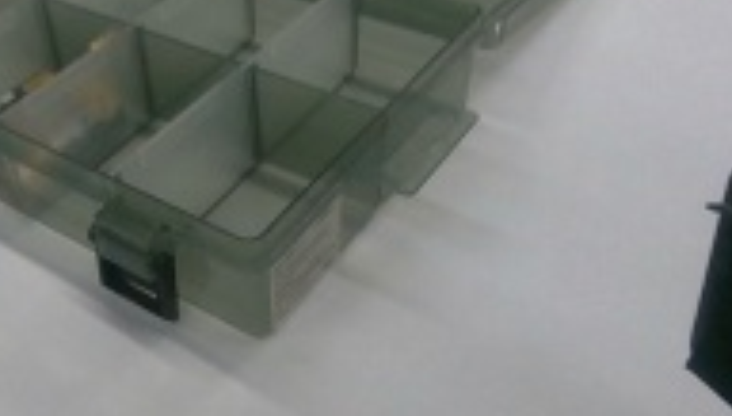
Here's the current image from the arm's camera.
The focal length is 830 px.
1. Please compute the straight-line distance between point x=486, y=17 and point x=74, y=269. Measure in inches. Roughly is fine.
That's roughly 6 in.
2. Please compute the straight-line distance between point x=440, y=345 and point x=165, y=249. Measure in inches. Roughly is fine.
That's roughly 3 in.
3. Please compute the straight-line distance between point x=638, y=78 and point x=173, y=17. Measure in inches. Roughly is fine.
That's roughly 7 in.
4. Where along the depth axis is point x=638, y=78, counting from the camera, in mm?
Estimated at 323 mm.
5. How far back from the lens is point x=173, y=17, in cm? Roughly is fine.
It's 29 cm away.
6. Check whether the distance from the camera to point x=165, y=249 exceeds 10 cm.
yes
